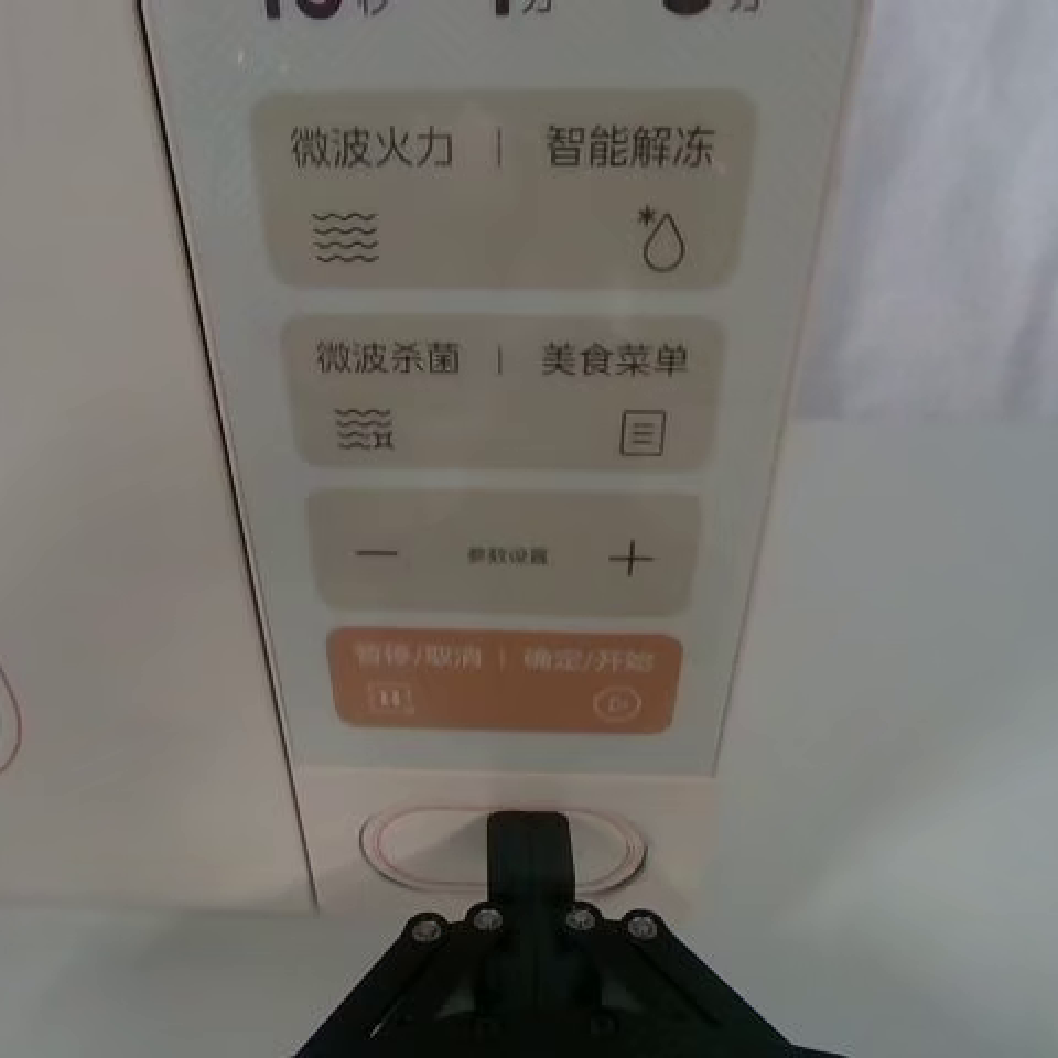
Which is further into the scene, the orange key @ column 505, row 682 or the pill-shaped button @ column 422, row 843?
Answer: pill-shaped button
